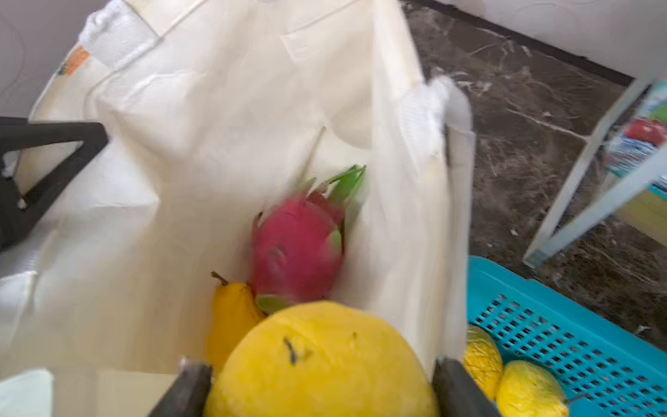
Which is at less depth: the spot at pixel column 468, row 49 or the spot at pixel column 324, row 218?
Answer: the spot at pixel column 324, row 218
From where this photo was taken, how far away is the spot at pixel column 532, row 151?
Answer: 18.8 inches
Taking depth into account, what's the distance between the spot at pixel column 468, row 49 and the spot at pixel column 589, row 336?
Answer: 14.3 inches
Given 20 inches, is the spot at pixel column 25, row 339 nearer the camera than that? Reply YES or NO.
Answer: YES
